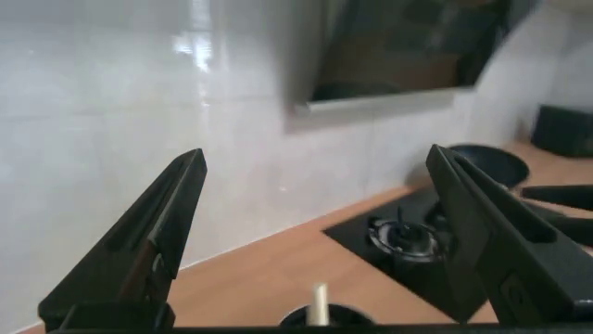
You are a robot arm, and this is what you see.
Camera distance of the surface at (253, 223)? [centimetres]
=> 90.9 cm
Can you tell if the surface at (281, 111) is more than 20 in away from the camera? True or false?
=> true
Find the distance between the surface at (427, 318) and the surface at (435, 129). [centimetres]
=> 96.6 cm
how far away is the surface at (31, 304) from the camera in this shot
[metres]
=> 0.621 m
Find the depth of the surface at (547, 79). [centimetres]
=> 183.7 cm
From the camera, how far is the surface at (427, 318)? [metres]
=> 0.636 m
